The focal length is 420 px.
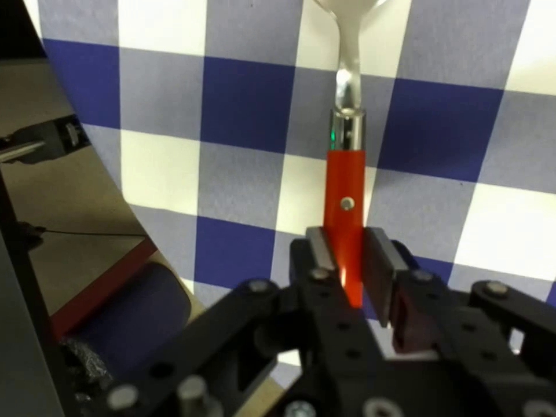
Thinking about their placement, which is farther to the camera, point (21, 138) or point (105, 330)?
point (105, 330)

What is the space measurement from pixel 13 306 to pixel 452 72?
293 millimetres

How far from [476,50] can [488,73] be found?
0.036ft

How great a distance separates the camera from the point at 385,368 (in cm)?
8.6

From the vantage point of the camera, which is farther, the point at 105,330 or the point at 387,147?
the point at 105,330

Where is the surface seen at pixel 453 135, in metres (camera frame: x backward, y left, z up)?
(-0.195, -0.079, 0.033)

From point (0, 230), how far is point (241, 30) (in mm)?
191

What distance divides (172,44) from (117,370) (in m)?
0.78

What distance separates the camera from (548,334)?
0.11m

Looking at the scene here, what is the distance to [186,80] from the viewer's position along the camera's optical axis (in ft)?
0.68

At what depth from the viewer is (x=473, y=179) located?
20.0 cm

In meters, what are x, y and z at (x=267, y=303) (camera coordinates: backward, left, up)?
(-0.114, 0.003, -0.026)

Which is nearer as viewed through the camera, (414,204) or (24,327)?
(414,204)

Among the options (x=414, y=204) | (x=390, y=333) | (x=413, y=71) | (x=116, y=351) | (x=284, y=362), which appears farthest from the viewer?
(x=116, y=351)

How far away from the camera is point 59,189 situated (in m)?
1.15

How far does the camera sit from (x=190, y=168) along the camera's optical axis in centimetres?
22.3

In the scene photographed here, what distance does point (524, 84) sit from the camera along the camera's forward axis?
0.596 ft

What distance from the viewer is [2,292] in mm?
274

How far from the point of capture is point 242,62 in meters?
0.20

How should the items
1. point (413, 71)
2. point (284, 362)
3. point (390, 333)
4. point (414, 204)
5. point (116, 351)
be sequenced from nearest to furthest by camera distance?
point (413, 71) < point (414, 204) < point (390, 333) < point (284, 362) < point (116, 351)

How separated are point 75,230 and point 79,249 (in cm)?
6.1

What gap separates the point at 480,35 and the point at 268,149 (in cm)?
10.3

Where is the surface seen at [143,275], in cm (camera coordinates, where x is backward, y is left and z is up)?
(-109.7, 35.1, -17.4)
